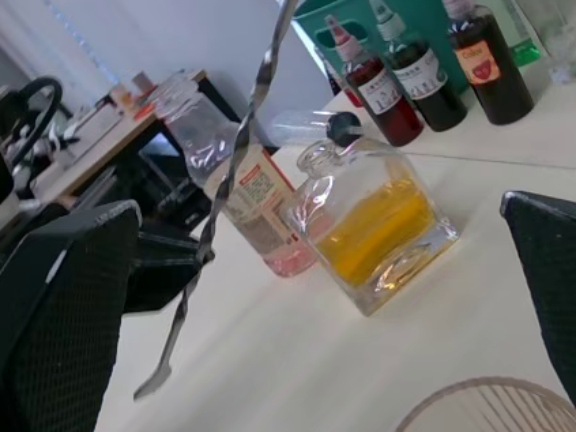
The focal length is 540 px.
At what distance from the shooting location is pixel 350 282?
0.375m

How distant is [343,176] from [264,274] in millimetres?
168

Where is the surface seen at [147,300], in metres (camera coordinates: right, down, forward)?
(-0.052, 0.031, 0.201)

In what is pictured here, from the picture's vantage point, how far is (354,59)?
1.656ft

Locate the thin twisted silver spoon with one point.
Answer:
(255, 96)

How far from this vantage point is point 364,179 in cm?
37.2

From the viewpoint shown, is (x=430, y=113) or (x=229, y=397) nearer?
(x=229, y=397)

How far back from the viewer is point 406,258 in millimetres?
380

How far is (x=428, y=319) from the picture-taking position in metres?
0.347

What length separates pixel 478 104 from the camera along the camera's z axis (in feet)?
1.674

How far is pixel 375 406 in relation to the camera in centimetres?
31.9

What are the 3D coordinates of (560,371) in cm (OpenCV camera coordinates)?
(4.4, 2.5, 9.1)

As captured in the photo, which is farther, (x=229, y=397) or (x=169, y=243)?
(x=229, y=397)

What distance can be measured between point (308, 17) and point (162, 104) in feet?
0.741

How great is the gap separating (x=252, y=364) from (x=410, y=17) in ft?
1.102

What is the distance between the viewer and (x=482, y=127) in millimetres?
476

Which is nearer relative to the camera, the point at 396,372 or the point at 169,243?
the point at 169,243

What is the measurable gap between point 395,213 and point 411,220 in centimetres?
1.3
